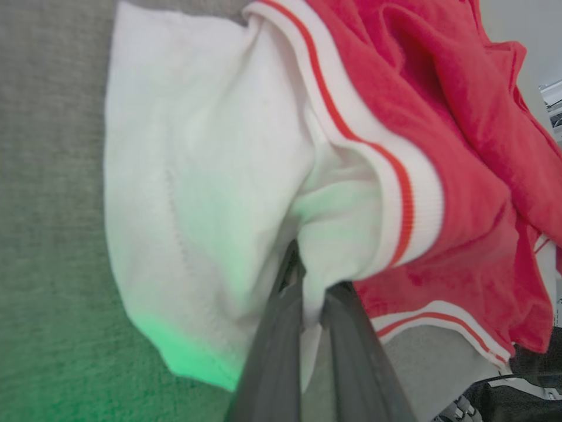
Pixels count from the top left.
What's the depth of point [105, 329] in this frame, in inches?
~3.5in
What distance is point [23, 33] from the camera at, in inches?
~3.4in
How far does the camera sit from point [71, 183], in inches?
~3.5in
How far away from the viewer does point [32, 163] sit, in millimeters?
~85mm
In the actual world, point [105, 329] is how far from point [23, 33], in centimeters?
~8.9cm
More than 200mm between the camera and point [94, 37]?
nope
